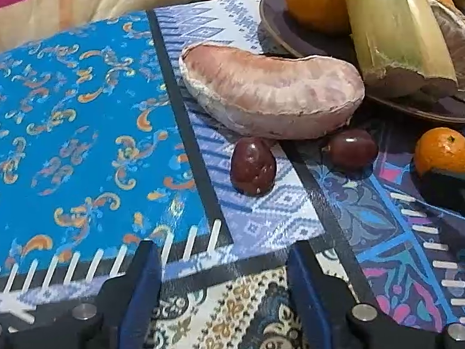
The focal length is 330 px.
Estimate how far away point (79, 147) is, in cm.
15.7
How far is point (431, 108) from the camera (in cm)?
17.1
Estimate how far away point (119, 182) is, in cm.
14.6
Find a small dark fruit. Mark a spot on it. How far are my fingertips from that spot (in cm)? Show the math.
Where the fingertips would meet: at (225, 251), depth ≈ 13.1 cm
Small dark fruit: at (253, 162), depth ≈ 14.4 cm
Forward = object depth − fingertip depth = 14.4 − 13.1 = 1.3 cm
Right of the fingertips ≈ 1.2 cm
Down from the fingertips ≈ -3.6 cm
Distance = √(forward² + right² + down²) = √(1.3² + 1.2² + (-3.6)²) = 4.0 cm
